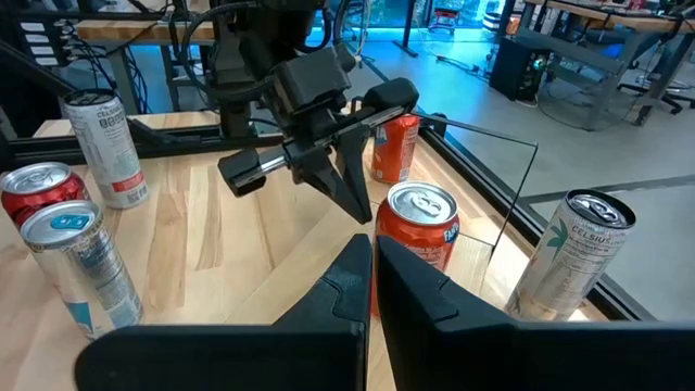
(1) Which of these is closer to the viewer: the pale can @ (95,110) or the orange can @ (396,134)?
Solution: The pale can.
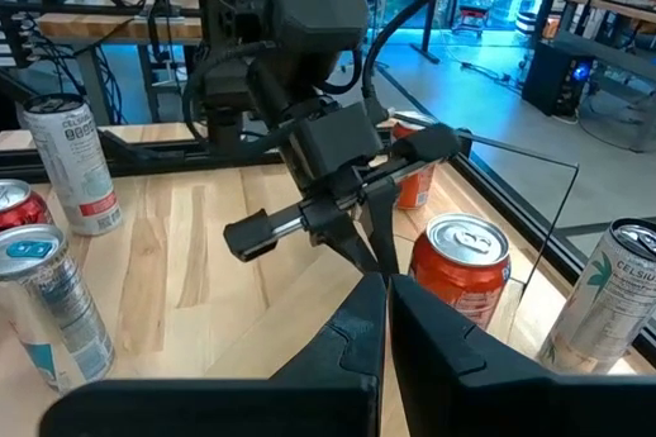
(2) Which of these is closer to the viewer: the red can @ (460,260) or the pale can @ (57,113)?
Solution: The red can.
